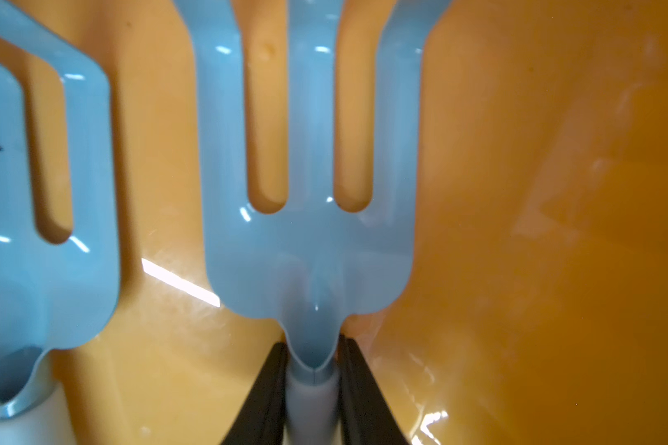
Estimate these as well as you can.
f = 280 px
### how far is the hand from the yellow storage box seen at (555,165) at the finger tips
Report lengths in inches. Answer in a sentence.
Distance from the claw tips to the yellow storage box seen at (555,165) is estimated at 3.8 in.

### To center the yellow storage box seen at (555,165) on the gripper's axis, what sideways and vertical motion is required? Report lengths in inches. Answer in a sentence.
To line the gripper up with the yellow storage box seen at (555,165) in its own frame, it should move 3.0 in to the right and 2.2 in up.

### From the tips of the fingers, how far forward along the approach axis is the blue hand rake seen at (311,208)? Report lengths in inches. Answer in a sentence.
The forward distance from the fingertips along the gripper's axis to the blue hand rake seen at (311,208) is 0.5 in.

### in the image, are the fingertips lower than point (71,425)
No.

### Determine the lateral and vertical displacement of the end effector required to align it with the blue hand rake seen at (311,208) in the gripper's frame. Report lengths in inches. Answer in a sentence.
To center the blue hand rake seen at (311,208) on the tool axis, the gripper moves 0.1 in to the left and 1.9 in up.

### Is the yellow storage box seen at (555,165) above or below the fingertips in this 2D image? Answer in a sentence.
The yellow storage box seen at (555,165) appears above the fingertips in the 2D image.

